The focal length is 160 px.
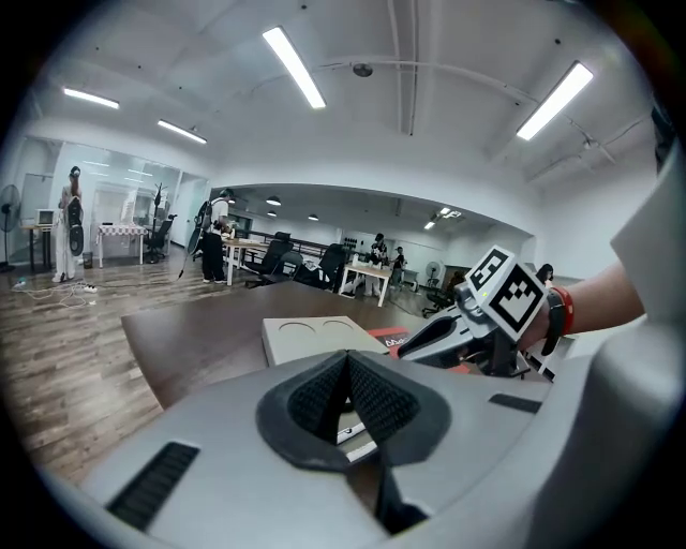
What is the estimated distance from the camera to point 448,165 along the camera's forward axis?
209.0cm

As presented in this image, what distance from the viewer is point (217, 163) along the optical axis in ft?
10.571

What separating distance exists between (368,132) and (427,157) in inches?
43.91

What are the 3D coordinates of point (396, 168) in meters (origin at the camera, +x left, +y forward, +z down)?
(-0.865, 2.322, -1.737)

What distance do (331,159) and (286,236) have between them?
1639 millimetres

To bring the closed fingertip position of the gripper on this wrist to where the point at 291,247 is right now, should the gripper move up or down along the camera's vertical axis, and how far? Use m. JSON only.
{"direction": "up", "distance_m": 0.527}

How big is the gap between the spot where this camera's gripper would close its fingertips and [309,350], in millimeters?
199

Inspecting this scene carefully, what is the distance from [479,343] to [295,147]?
3.795 meters

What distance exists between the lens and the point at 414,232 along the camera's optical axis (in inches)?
183.13

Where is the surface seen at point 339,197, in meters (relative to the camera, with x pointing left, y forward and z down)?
(0.134, 4.732, -2.367)

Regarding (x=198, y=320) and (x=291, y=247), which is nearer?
(x=198, y=320)

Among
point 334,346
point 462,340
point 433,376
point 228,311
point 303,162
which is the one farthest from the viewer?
point 303,162

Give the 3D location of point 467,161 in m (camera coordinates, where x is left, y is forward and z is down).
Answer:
(-2.085, 1.980, -1.894)

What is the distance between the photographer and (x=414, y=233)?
15.286ft

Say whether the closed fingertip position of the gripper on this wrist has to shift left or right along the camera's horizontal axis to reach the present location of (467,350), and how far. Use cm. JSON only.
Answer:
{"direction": "right", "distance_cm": 12.9}

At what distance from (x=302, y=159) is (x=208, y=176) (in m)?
2.945

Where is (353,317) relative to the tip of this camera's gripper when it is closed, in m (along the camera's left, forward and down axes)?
(-0.028, 0.477, 0.110)

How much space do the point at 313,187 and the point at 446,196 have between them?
7.701 ft

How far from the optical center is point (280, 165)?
9.251ft

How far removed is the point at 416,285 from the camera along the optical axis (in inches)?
190.73

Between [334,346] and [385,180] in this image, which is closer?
[334,346]

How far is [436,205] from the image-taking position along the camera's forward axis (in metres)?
2.375

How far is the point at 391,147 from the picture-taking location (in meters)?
2.270

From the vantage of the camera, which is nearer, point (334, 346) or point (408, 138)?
point (334, 346)

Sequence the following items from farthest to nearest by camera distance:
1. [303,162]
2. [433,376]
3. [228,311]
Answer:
[303,162], [228,311], [433,376]

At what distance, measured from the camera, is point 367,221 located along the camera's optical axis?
484.4 centimetres

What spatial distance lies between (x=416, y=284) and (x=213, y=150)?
23.015 feet
